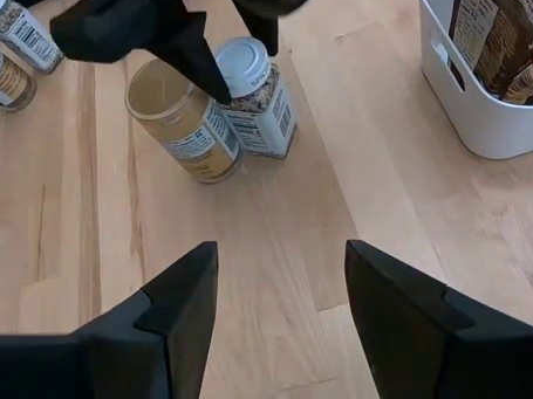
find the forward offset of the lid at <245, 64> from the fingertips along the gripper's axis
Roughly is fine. Something like 0.18 metres.
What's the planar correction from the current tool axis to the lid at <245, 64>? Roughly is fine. Move the gripper 0.01 metres to the left and 0.05 metres up.
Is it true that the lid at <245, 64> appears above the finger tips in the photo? Yes.
